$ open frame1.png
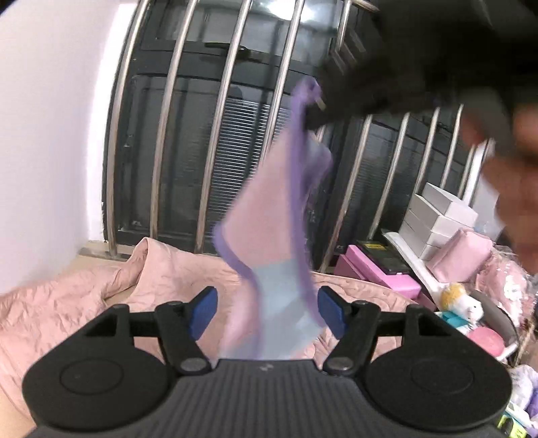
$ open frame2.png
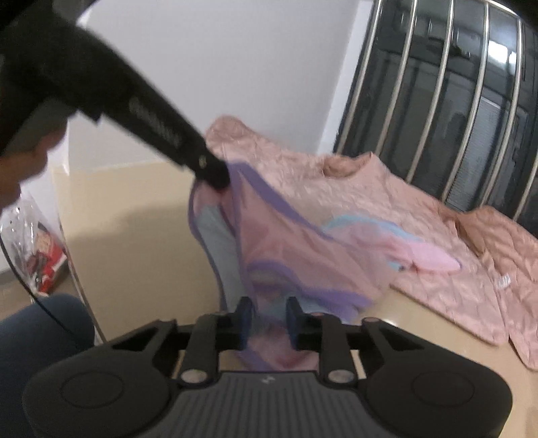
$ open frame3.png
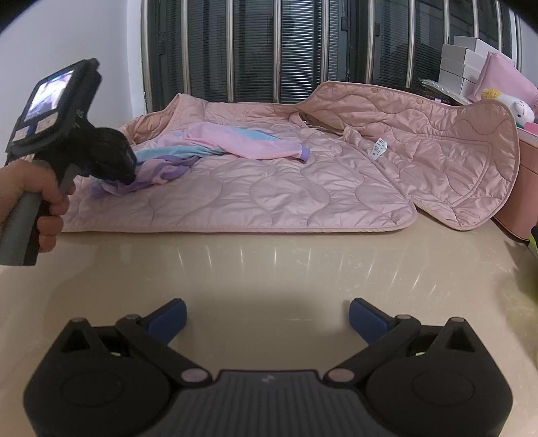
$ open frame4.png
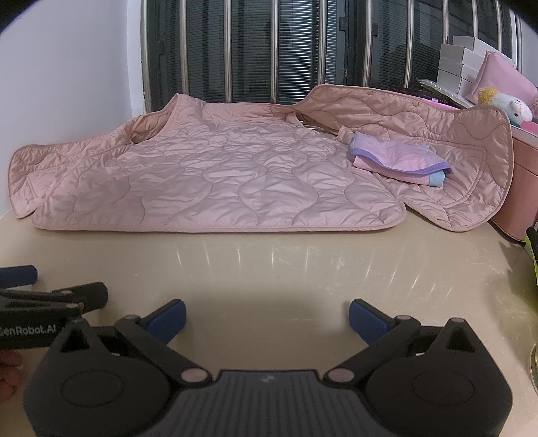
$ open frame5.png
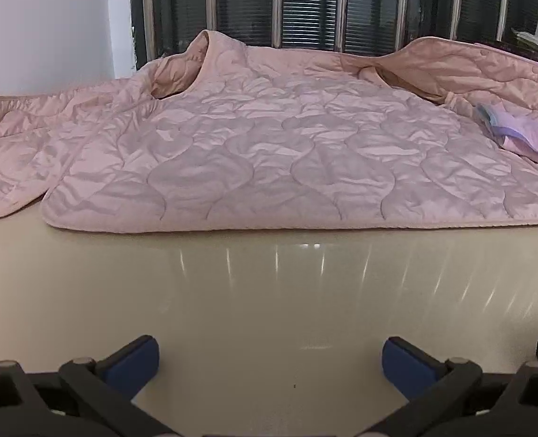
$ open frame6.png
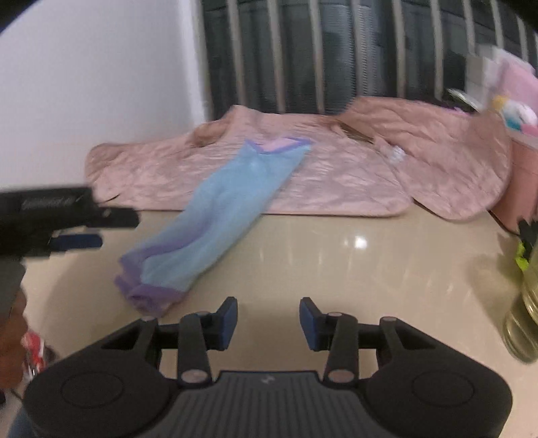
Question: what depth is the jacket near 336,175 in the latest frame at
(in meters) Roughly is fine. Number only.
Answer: 0.38

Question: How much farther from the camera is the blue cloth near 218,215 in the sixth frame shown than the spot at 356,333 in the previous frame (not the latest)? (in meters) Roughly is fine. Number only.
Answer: 0.13

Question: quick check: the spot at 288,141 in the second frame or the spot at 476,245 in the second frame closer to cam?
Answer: spot at 476,245 in the second frame

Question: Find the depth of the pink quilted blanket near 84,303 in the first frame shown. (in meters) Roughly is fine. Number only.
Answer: 0.41

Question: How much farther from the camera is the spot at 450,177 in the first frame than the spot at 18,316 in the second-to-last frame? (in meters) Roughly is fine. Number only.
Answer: 0.67

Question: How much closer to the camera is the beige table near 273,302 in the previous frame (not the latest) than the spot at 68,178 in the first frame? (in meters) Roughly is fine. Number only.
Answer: 0.33

